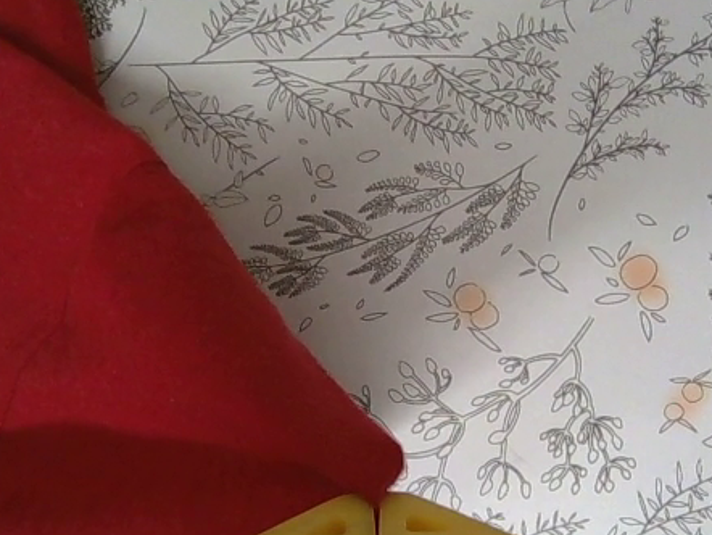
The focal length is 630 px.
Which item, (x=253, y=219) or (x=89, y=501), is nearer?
(x=89, y=501)

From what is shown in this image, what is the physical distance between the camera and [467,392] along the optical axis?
0.211m

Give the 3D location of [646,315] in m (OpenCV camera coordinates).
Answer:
(0.098, 0.016, 0.208)

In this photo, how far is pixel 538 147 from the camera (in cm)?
21.9

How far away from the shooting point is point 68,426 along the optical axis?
209mm

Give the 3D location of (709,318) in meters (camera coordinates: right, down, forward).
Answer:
(0.118, 0.017, 0.206)

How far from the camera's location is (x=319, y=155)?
8.87 inches

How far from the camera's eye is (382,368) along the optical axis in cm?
21.4

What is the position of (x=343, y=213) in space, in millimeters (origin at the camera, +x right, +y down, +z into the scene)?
(-4, -19, 222)

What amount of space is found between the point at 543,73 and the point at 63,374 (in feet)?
0.640

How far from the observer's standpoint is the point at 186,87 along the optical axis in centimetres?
23.3

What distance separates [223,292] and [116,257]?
0.042 metres

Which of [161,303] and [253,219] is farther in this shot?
[253,219]

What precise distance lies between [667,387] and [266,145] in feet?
0.527

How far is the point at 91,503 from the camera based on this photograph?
19.6cm

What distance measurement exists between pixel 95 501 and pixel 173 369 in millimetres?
49

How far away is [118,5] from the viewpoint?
0.239m

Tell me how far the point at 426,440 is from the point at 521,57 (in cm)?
13.8

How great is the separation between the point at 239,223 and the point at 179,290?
0.135ft

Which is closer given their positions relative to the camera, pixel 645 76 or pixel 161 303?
pixel 161 303

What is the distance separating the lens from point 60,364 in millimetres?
213
